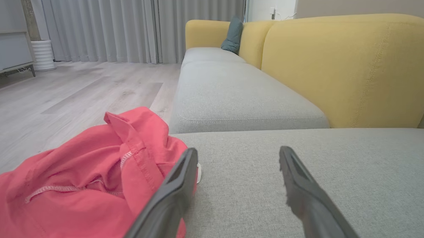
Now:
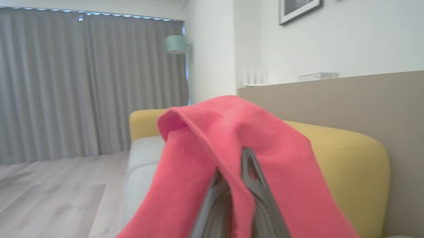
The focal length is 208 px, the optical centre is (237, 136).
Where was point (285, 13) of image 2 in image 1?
out of view
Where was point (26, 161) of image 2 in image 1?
[98, 60]
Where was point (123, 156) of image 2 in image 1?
[177, 66]
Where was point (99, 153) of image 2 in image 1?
[157, 62]
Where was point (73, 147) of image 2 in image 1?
[136, 52]
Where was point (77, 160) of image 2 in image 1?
[139, 65]
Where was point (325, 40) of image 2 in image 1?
out of view
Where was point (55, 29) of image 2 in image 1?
out of view
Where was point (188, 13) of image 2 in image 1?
out of view
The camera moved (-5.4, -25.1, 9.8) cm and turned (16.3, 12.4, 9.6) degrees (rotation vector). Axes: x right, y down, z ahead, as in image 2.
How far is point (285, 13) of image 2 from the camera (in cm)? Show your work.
Match in image 1: out of view, so can't triangulate
Depth ~ 156.3 cm
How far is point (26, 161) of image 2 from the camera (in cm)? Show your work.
Match in image 1: (98, 60)
Lens distortion: too large to triangulate
Depth ~ 277.6 cm
